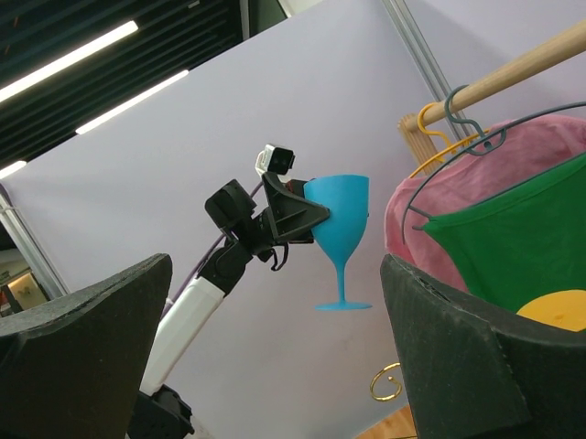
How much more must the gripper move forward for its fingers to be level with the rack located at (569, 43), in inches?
10.9
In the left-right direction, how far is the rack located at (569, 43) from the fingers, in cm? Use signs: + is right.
+28.3
